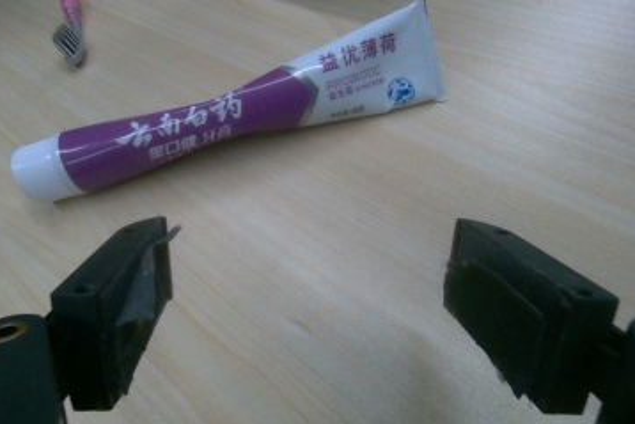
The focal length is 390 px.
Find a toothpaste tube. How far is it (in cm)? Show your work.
Pixel: (371, 75)
Opposite edges: (11, 159), (433, 49)
Apparent span = √((433 - 11)² + (159 - 49)²) = 436 px
Actual span ≈ 19.4 cm
Depth = focal length × actual span / apparent span = 390 × 19.4 / 436 = 17.4 cm
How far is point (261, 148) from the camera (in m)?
0.188
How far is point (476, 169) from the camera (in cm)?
16.3
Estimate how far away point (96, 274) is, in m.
0.069
